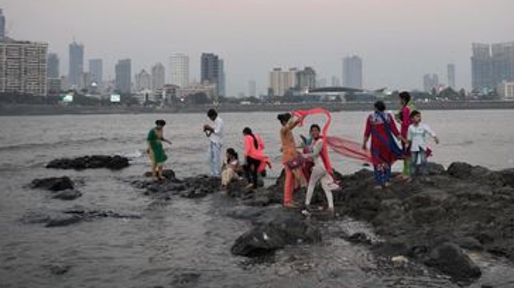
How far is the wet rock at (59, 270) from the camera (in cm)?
962.5
